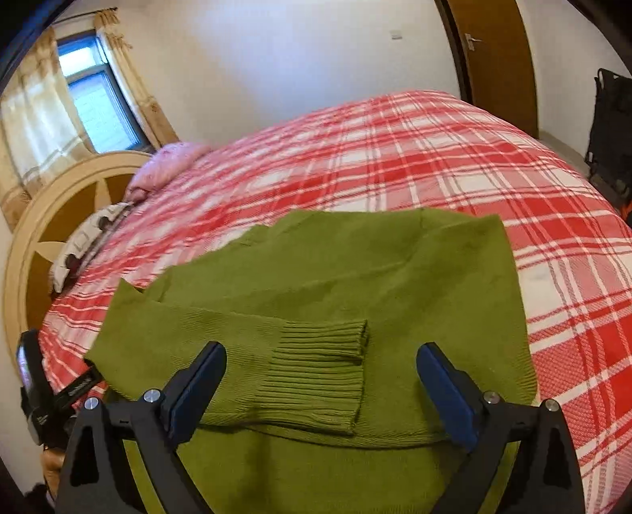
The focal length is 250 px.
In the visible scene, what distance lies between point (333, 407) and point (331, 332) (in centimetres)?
4.8

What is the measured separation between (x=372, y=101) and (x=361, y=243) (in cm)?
89.0

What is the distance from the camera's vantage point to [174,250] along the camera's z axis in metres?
0.390

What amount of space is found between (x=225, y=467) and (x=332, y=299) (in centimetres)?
14.5

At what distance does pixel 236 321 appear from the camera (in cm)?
18.8

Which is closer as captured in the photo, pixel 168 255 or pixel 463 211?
pixel 463 211

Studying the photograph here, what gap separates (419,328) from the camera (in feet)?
0.452

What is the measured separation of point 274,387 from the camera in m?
0.134

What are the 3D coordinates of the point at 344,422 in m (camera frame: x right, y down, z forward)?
(0.015, 0.086, 0.107)

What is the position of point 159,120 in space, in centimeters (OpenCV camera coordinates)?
(-125.7, -112.9, 146.6)

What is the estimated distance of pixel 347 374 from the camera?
13.1 centimetres

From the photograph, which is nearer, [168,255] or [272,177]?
[168,255]

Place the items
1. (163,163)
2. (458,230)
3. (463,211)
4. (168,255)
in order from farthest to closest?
(163,163), (168,255), (463,211), (458,230)

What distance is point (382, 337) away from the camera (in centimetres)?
14.4

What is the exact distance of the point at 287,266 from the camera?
0.750 feet

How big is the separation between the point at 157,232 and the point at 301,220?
473 millimetres

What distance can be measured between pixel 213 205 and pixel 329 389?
0.439 meters

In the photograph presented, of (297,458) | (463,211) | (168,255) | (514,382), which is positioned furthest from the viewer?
(168,255)

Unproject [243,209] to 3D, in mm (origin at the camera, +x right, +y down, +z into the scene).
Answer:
(-118, -79, 387)

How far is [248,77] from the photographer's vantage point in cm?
162.0

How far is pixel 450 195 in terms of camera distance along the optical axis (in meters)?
0.237

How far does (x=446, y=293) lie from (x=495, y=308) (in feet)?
0.118

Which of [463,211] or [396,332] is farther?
[463,211]
